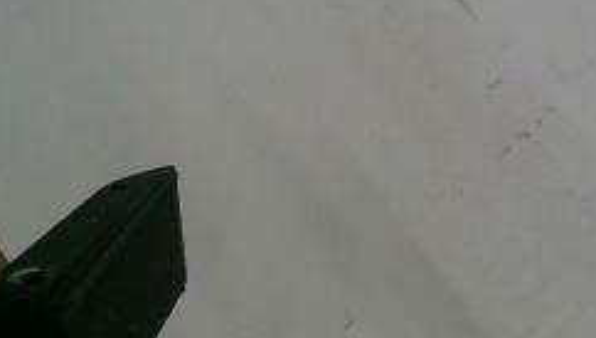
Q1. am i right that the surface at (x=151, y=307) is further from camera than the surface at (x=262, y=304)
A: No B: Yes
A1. A

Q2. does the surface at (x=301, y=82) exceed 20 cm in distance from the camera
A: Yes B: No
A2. A

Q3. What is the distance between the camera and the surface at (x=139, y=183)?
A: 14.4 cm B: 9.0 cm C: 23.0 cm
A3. B

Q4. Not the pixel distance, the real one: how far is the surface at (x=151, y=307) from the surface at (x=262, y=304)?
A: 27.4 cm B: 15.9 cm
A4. B

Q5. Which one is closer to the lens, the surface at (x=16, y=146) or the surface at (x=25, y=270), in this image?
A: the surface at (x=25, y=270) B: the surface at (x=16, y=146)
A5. A

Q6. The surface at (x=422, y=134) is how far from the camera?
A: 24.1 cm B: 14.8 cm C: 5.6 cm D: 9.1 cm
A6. A

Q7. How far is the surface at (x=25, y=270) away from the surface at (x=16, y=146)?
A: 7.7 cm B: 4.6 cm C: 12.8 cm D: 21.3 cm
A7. D

